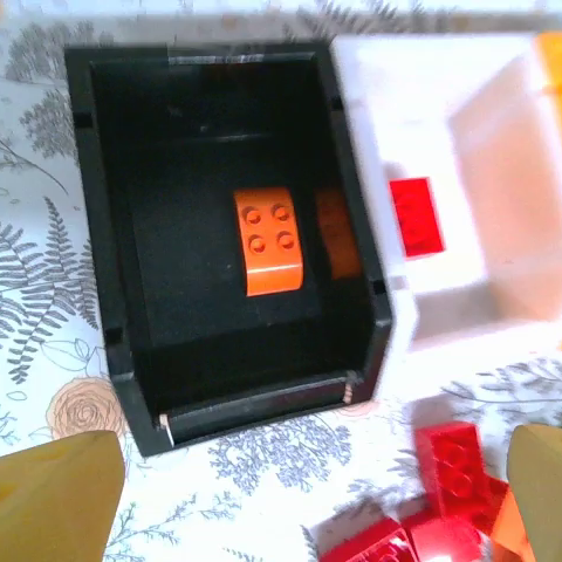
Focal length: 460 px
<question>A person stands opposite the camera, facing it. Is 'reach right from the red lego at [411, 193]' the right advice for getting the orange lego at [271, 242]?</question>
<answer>yes</answer>
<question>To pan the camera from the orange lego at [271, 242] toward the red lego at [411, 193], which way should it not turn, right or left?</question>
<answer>left</answer>
